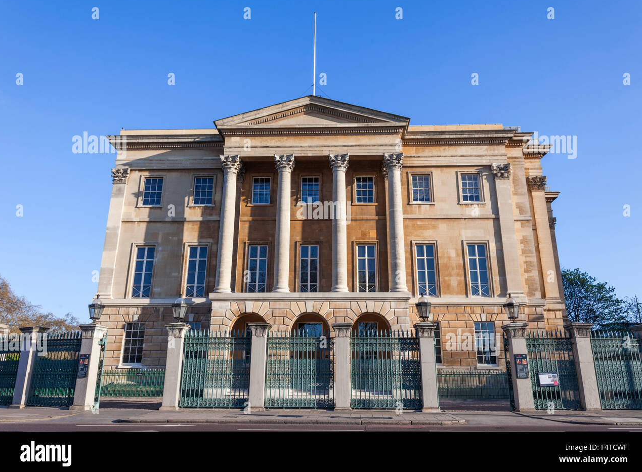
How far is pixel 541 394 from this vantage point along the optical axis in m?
16.6

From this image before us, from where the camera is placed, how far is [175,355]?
1670 centimetres

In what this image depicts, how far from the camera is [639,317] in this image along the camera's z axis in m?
47.2

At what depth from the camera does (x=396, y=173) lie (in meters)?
28.0

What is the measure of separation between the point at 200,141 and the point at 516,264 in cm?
2221

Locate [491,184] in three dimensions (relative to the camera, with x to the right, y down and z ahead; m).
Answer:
(11.21, -3.40, 29.28)

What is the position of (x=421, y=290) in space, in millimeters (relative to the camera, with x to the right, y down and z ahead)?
(6199, 3359, 27456)

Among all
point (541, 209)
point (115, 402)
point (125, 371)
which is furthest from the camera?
point (541, 209)

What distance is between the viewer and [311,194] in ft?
97.8

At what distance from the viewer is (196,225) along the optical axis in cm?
2952

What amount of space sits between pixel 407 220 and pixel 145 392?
18058 mm

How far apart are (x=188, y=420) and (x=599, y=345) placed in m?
15.2

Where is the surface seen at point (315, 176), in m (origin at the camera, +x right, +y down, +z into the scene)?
(-0.37, -3.99, 30.07)

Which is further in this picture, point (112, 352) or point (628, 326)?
point (112, 352)

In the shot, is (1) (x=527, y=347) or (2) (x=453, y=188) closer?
(1) (x=527, y=347)

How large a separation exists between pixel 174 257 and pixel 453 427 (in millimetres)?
21784

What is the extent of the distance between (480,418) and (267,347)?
7.85 metres

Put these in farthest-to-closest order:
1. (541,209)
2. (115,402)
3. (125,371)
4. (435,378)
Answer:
(541,209) → (125,371) → (115,402) → (435,378)

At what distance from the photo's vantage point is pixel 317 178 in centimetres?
3010

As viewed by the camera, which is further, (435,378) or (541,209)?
(541,209)

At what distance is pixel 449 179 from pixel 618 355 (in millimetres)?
15357

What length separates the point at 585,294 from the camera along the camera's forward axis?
54.8 meters

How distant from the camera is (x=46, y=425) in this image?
12062 millimetres
